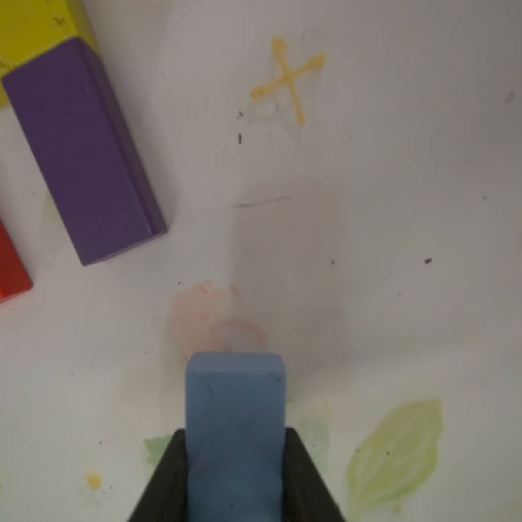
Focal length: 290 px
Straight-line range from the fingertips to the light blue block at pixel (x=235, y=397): 1.0 inches.
